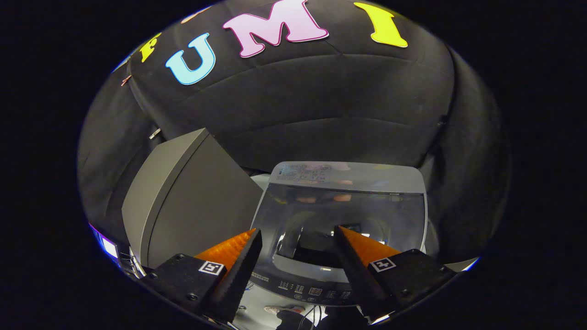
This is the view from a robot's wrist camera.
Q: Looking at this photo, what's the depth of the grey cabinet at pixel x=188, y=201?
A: Approximately 8.0 in
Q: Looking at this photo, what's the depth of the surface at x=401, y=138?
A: Approximately 24.0 in
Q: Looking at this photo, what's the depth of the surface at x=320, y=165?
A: Approximately 13.3 in
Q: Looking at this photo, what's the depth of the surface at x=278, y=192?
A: Approximately 13.6 in
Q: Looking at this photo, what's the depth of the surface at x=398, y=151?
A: Approximately 27.5 in
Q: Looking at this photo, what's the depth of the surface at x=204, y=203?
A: Approximately 9.2 in
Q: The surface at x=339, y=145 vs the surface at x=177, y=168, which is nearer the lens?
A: The surface at x=177, y=168
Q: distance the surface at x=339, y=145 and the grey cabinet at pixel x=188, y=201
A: Approximately 28.3 in
